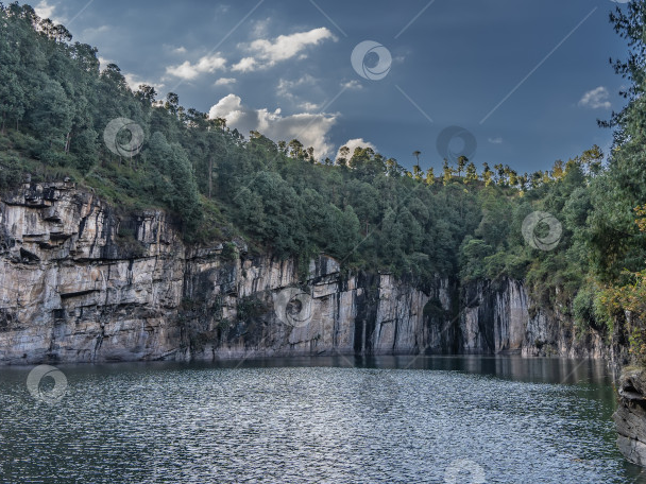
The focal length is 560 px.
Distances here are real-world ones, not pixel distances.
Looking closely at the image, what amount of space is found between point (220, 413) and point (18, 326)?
34.0m

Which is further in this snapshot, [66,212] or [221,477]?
[66,212]

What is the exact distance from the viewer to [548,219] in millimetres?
74052

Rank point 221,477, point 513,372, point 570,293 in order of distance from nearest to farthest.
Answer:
point 221,477 → point 513,372 → point 570,293

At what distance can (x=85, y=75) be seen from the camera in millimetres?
75417

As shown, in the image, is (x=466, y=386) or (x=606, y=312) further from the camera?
(x=466, y=386)

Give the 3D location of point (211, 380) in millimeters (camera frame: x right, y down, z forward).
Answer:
(-8216, 10305, 42042)

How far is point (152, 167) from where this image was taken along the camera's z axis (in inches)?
2882

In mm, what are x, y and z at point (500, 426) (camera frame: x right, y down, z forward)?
(7463, 7732, 23031)

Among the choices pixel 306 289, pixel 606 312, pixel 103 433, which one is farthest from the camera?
pixel 306 289

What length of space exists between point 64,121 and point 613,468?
59.8 meters

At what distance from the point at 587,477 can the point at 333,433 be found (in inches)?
390

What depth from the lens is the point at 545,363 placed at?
59.4 m

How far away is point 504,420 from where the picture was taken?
24236mm

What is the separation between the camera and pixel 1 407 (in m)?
27.4

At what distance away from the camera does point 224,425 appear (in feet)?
79.4

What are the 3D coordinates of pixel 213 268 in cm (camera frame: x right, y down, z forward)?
(-1333, 317, 6888)

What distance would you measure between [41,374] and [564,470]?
1622 inches

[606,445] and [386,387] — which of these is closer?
[606,445]

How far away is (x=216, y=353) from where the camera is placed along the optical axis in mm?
69237

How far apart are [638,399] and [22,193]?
5202cm

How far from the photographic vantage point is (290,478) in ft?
52.6

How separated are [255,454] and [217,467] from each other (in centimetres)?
189
